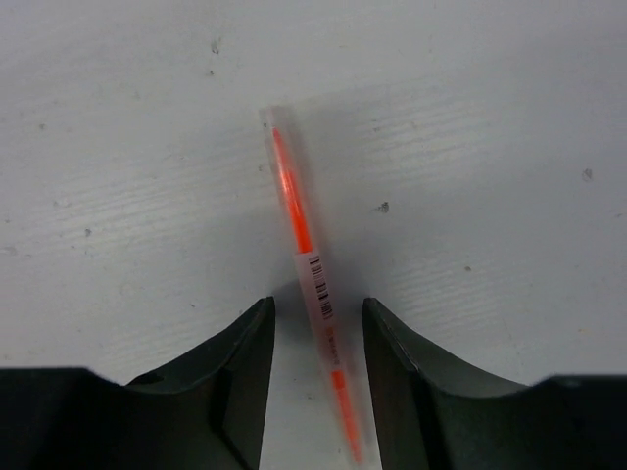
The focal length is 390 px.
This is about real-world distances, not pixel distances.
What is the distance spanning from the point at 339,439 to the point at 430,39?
0.534 ft

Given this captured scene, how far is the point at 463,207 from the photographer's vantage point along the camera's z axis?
14.5cm

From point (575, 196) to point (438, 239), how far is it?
0.053 meters

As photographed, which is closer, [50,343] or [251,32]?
[251,32]

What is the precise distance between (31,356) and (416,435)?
17.2 centimetres

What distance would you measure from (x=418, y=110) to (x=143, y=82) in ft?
0.327

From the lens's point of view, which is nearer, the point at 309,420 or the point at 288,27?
the point at 288,27

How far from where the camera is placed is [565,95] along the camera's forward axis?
13.6cm

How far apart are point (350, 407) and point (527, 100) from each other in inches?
5.44

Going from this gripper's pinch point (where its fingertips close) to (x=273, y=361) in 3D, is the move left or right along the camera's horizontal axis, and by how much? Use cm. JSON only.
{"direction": "left", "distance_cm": 1.8}

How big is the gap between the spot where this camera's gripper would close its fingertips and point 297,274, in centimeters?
0.9

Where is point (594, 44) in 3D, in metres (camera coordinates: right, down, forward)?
(0.095, -0.068, 0.132)

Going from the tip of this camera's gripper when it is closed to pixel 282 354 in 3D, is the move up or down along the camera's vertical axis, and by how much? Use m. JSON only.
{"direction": "down", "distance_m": 0.029}

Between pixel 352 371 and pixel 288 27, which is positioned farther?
pixel 352 371

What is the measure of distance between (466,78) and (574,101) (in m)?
0.040

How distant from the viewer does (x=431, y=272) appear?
150mm

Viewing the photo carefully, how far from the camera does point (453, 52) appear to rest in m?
0.134

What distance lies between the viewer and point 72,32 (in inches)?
5.30

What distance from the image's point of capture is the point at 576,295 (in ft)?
0.496

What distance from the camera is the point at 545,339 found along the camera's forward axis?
0.155 metres

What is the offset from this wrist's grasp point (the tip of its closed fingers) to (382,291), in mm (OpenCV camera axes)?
(26, 2, 3)

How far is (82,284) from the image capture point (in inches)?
6.07

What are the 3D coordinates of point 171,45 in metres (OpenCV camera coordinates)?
(-0.053, -0.069, 0.135)

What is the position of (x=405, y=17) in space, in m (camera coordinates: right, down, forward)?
(0.029, -0.077, 0.132)

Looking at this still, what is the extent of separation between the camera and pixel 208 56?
0.136 metres
